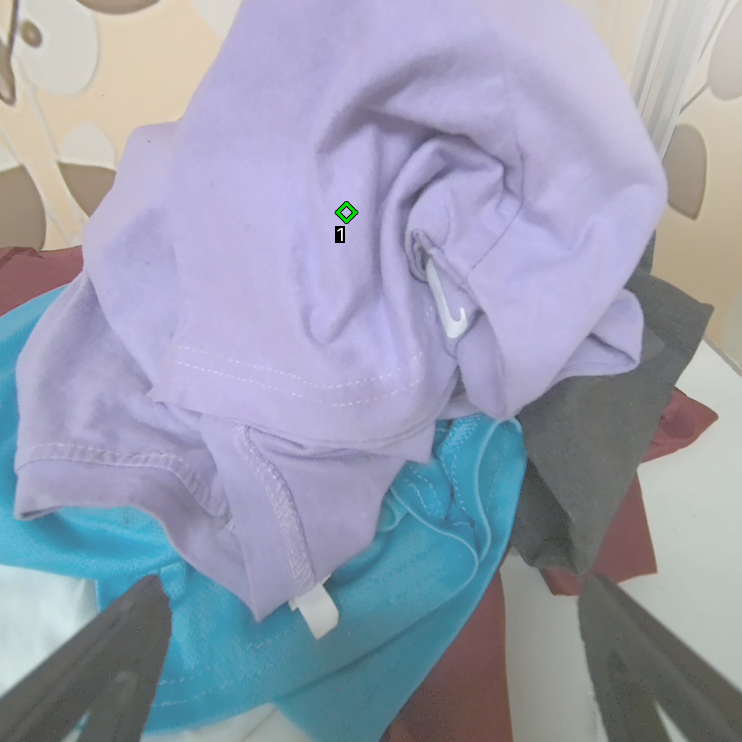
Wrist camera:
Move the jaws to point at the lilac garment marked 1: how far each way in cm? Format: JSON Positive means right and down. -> {"right_cm": -0.5, "down_cm": -6.8}
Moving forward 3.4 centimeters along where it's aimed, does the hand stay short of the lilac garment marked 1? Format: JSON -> {"result": true}
